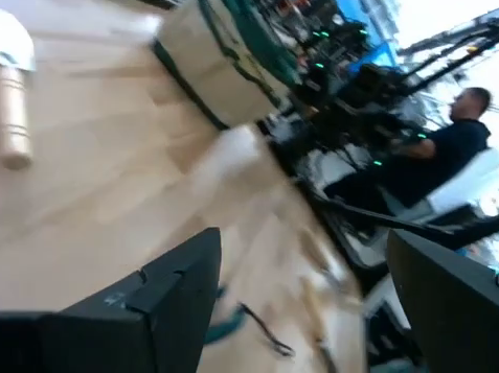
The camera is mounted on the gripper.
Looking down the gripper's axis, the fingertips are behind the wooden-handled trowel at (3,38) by 8.0 in.
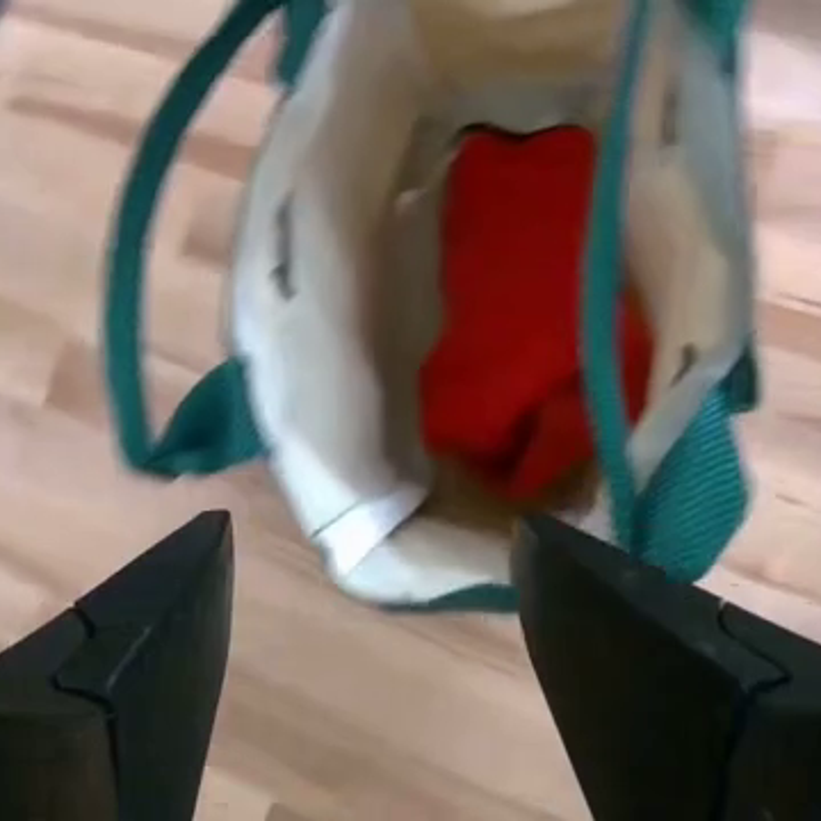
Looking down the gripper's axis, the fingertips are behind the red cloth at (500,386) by 5.9 in.
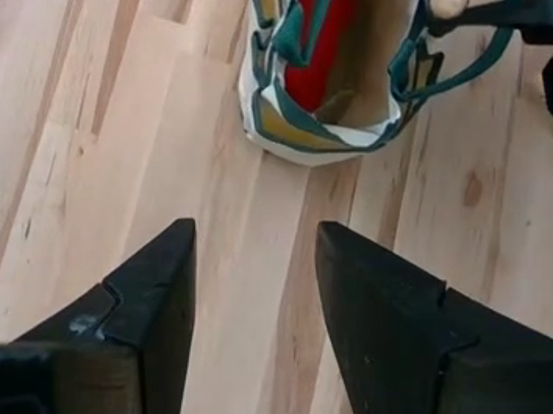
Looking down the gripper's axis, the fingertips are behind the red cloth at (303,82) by 12.4 in.
